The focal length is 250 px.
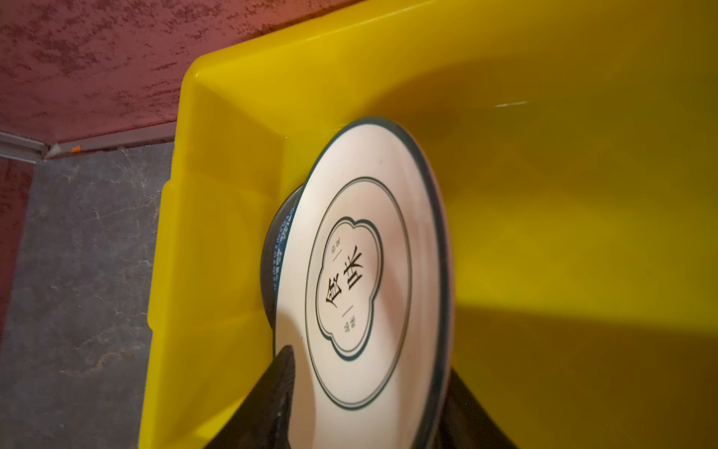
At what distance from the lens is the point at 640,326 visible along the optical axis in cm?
14.2

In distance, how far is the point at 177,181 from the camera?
0.164 m

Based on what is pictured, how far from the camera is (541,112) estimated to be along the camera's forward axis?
16.9cm

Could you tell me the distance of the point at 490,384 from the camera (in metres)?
0.165

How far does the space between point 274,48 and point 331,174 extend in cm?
7.3

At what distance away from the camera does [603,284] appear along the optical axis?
150 millimetres

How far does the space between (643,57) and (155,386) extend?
32.2 centimetres

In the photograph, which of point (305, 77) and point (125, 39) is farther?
point (125, 39)

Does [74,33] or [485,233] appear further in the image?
[74,33]

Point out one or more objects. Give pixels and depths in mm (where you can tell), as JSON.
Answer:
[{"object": "dark grey-green plate", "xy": [271, 249], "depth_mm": 211}, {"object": "white plate", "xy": [360, 271]}]

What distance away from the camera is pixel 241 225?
204 mm

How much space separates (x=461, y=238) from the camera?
0.595ft

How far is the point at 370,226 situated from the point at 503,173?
0.378 feet

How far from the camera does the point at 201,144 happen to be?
173 millimetres

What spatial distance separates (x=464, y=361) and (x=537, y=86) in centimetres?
17.4

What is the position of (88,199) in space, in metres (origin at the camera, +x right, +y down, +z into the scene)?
(-0.417, -0.030, 0.393)

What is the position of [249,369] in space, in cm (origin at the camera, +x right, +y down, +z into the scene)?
(-8.6, 11.4, 20.6)

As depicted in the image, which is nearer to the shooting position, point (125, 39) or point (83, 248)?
point (125, 39)
